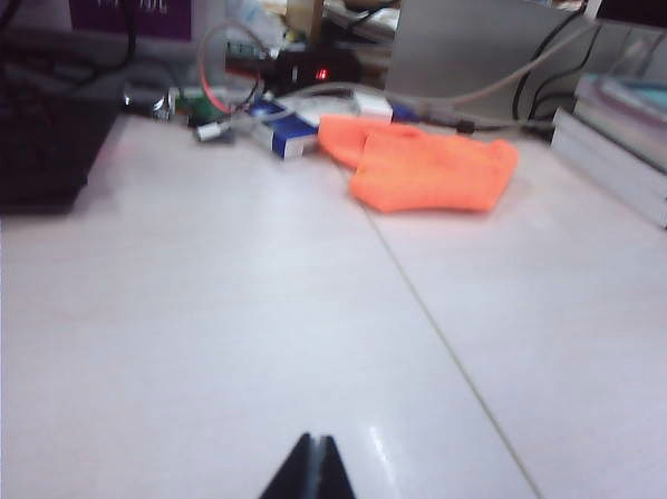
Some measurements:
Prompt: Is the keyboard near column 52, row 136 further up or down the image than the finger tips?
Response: up

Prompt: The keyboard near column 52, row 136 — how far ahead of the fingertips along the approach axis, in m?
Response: 0.305

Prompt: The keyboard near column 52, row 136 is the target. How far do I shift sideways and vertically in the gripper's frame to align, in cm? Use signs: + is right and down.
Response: [-22.9, 3.7]

